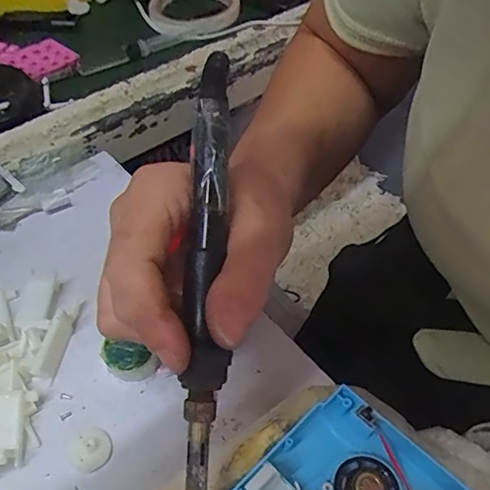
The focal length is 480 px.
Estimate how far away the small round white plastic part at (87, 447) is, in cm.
26.5
